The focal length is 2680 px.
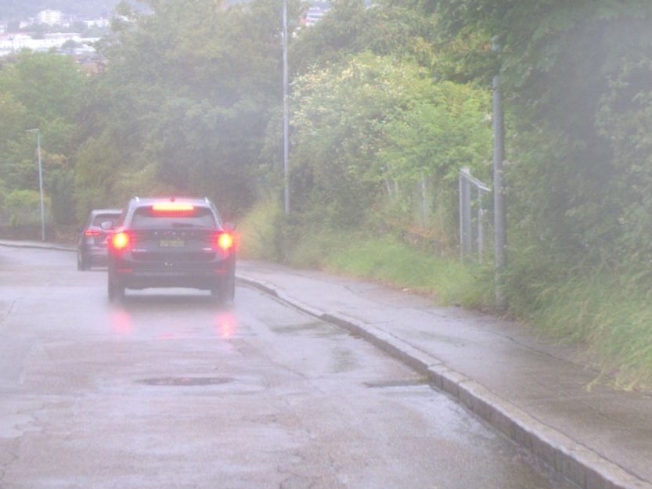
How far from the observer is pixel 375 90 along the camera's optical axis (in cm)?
5099

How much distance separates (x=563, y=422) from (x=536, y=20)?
387 inches

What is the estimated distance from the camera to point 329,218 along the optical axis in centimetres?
5784

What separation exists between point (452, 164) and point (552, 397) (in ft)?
73.0

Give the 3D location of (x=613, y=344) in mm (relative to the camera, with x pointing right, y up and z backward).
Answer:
(2148, -746, -20032)

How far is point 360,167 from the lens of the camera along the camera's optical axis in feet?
178

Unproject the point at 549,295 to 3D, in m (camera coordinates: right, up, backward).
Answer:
(2.27, -0.51, -27.20)

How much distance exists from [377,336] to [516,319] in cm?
140

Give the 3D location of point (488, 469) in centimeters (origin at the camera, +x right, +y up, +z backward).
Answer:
(86, -118, -1420)

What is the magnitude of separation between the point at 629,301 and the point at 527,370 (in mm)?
2319

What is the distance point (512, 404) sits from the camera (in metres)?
16.5

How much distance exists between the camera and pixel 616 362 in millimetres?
19532

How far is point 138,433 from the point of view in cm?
1609

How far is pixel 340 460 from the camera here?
14.7 metres

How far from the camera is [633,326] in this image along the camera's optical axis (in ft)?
63.8

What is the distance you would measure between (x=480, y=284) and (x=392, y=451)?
654 inches

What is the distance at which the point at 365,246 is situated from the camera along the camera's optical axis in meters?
48.6
